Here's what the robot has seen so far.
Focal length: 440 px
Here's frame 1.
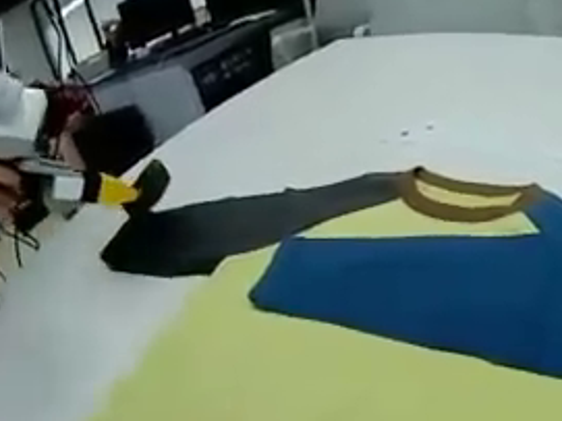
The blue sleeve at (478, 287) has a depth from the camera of 27.7 cm.
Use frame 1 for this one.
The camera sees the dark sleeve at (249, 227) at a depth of 44.2 cm.
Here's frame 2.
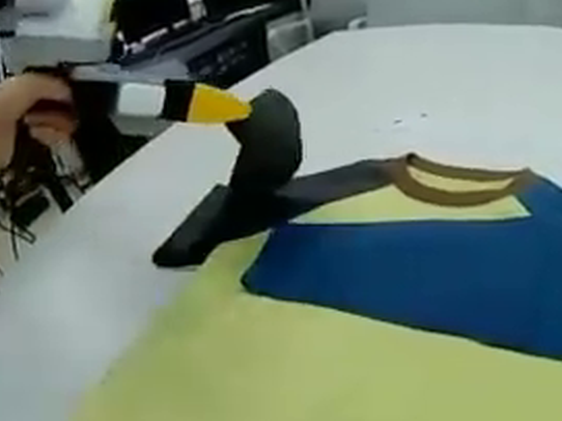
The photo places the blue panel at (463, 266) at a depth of 28.6 cm.
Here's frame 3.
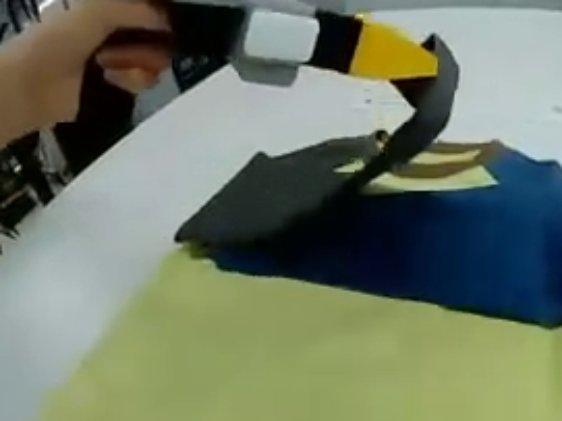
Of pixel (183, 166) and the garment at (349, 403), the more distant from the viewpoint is pixel (183, 166).
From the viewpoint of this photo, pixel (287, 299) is 29.7 cm away.
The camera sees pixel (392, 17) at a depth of 95.4 cm.
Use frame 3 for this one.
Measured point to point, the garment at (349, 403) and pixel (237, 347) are 9.0 cm apart.
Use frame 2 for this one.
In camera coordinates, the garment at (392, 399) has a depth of 22.5 cm.
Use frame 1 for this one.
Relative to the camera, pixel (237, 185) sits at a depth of 54.5 cm.
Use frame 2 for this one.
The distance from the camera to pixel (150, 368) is 31.4 cm.
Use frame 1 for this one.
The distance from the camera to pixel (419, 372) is 24.2 cm.
